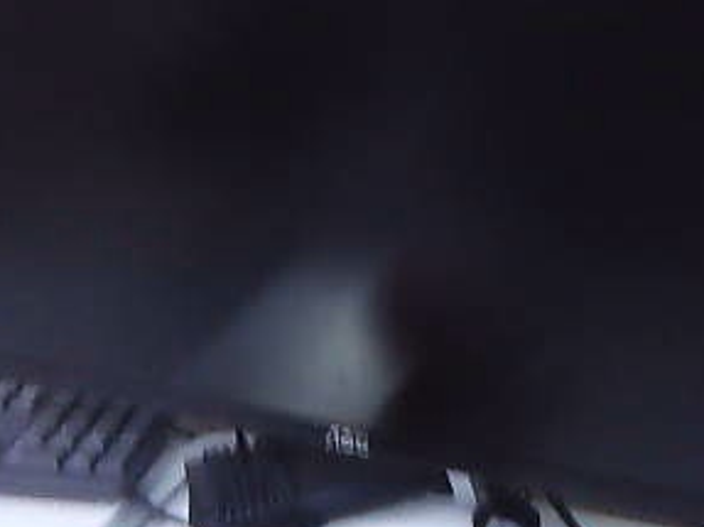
Checking: how far is the spot at 396,47 from my camera right now?
A: 22.3 centimetres
B: 47.3 centimetres
B
the spot at 327,327 further from lens than the spot at 656,253
A: Yes
B: No
A
What's the spatial distance between the spot at 327,327 and the spot at 229,214?
A: 7.2 centimetres
B: 14.0 centimetres
C: 3.7 centimetres
D: 27.1 centimetres
A
Estimate depth: the spot at 229,214.
A: 54.4 centimetres
B: 115.3 centimetres
A
Figure out whether the spot at 612,197 or the spot at 180,202 is nearer the camera.
A: the spot at 612,197
B: the spot at 180,202
A
The spot at 437,172 closer than 33 centimetres to the lens?
A: Yes
B: No
B
Roughly how far is the spot at 656,253 from the spot at 612,197 in the actual scene?
A: 10.0 centimetres
B: 3.1 centimetres
C: 5.6 centimetres
B
How distant is the spot at 437,172 from the spot at 396,47?
A: 5.8 centimetres
B: 3.9 centimetres
A
